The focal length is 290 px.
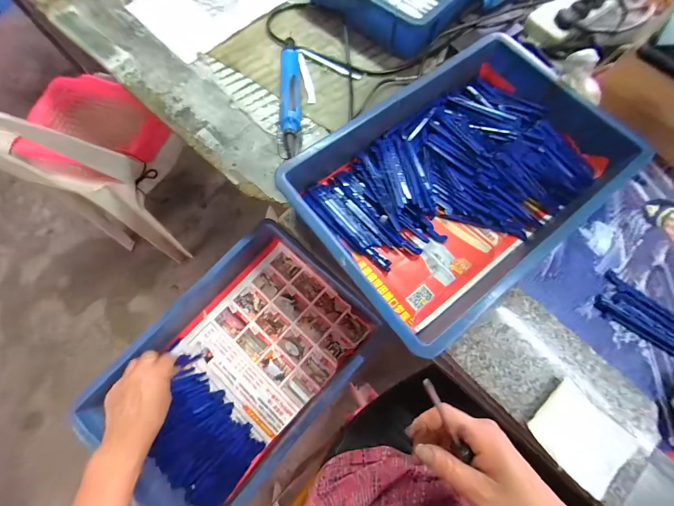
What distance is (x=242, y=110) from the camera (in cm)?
49.7

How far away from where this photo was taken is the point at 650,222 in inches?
17.22

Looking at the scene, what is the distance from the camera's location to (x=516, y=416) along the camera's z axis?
0.324 metres

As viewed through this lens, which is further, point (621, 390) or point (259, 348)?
point (259, 348)

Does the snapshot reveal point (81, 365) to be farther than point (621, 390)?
Yes

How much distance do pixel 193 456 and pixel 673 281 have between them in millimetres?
775

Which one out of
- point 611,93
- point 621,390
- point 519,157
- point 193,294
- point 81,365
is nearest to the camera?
point 621,390

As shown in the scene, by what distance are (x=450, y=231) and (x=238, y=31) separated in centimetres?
55.4

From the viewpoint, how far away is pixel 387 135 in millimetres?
441

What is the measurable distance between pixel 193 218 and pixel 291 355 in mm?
890

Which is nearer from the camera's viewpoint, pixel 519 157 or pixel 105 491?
pixel 105 491

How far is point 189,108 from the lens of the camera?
19.42 inches

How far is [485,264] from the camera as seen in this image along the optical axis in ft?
1.294

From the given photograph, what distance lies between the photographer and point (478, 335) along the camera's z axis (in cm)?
35.2

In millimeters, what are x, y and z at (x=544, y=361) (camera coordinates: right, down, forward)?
(250, 130, 344)

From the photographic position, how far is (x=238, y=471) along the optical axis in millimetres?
464

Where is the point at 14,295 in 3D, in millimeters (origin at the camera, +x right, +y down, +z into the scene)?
(-1196, 157, 1057)

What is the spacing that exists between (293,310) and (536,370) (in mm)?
381

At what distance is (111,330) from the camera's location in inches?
41.52

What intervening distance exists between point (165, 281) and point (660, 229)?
1302 mm

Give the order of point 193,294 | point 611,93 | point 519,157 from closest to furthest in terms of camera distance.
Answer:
point 519,157
point 193,294
point 611,93

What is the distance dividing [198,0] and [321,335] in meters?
0.708

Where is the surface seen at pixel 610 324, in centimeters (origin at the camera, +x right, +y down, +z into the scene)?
(37.3, 9.8, 38.8)
